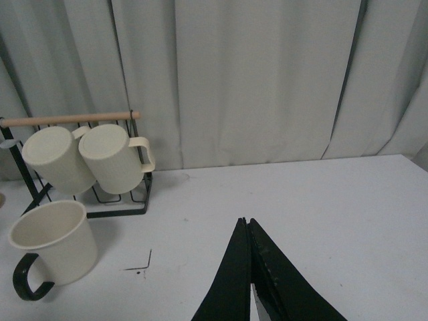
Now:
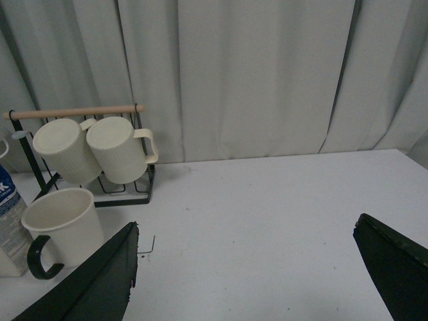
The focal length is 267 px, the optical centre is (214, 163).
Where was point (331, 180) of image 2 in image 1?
[335, 188]
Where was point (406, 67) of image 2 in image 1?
[412, 70]
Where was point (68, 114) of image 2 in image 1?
[61, 121]
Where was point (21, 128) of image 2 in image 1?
[11, 136]
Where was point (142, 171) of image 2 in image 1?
[138, 181]
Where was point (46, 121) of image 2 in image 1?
[38, 128]
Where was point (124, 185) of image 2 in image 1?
[119, 195]
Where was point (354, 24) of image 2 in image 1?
[360, 26]
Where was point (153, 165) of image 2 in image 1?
[150, 173]
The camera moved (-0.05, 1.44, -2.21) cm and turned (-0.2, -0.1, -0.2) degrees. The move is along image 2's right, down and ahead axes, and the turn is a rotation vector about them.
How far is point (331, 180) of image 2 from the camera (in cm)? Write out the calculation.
Same point in image 1: (335, 188)
Lens distortion: small
Without the rotation = (335, 188) rotated by (0.2, 0.1, 0.2) degrees = (335, 188)
Shift in y = 188 - 180 = 8 px, too small to triangulate
Depth by eye ≈ 58.1 cm
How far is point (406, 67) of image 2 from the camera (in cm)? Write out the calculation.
Same point in image 1: (412, 70)
Lens distortion: small
Without the rotation = (412, 70) rotated by (0.2, 0.1, 0.2) degrees = (413, 70)
Shift in x = 413 - 406 = 7 px, too small to triangulate
Depth by eye ≈ 55.0 cm
